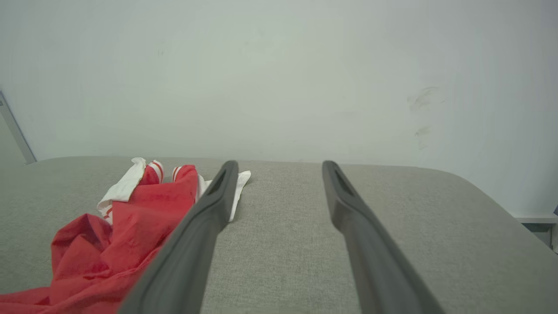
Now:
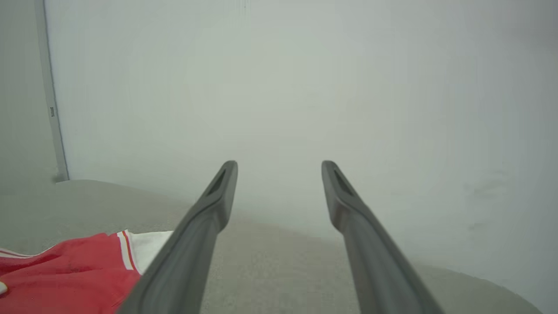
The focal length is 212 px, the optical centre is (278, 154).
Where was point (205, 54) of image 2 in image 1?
[147, 12]
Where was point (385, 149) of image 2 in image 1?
[337, 82]
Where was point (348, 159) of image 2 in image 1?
[306, 98]
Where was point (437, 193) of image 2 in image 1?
[387, 115]
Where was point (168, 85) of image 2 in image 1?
[115, 52]
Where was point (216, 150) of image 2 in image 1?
[180, 111]
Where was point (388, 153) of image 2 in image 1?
[340, 85]
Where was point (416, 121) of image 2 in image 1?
[361, 49]
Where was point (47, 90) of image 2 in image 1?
out of view
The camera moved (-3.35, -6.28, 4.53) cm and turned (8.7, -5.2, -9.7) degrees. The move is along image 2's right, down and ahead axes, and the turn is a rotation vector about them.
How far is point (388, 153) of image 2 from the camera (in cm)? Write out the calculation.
In image 1: (340, 85)
Lens distortion: small
With the camera's turn undone = (340, 85) rotated by (-8.7, 5.2, 9.7) degrees = (367, 130)
Shift in y = 130 - 153 = -23 px
Pixels from centre = 130 - 154 = -24 px
Depth = (focal length * move down - pixels from centre * move ahead) / shift = (212 * (-6.28) - (-24) * 4.53) / (-23) = (-1331.36 - (-108.72)) / (-23) = -1222.64 / (-23) = 53.2 cm
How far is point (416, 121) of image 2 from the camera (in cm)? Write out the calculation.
In image 1: (361, 49)
Lens distortion: small
With the camera's turn undone = (361, 49) rotated by (-8.7, 5.2, 9.7) degrees = (392, 99)
Shift in x = 392 - 416 = -24 px
Pixels from centre = 392 - 278 = 114 px
Depth = (focal length * move right - pixels from centre * move ahead) / shift = (212 * (-3.35) - 114 * 4.53) / (-24) = (-710.2 - 516.42) / (-24) = -1226.62 / (-24) = 51.1 cm
